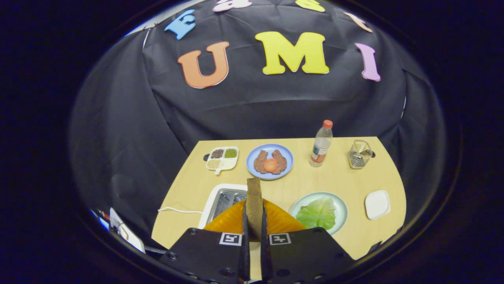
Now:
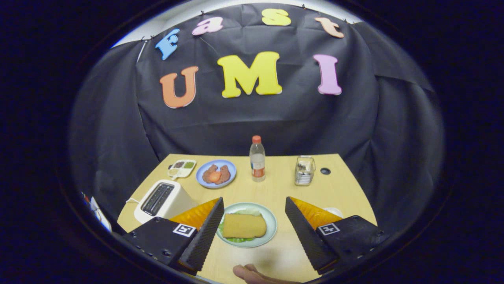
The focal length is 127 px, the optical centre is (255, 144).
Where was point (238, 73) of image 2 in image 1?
[282, 49]
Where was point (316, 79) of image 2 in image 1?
[360, 64]
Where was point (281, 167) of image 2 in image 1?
[334, 150]
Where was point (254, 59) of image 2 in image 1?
[299, 37]
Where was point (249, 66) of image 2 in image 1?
[293, 43]
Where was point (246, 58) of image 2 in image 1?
[289, 36]
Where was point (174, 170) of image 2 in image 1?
[214, 161]
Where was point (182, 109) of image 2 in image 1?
[212, 88]
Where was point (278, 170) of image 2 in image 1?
[332, 153]
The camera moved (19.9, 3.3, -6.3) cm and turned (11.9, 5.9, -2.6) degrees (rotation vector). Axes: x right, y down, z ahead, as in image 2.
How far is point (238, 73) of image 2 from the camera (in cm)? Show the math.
In image 1: (282, 49)
Lens distortion: too large to triangulate
Depth: about 61.5 cm
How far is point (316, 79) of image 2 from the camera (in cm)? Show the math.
In image 1: (360, 64)
Lens distortion: too large to triangulate
Depth: about 57.4 cm
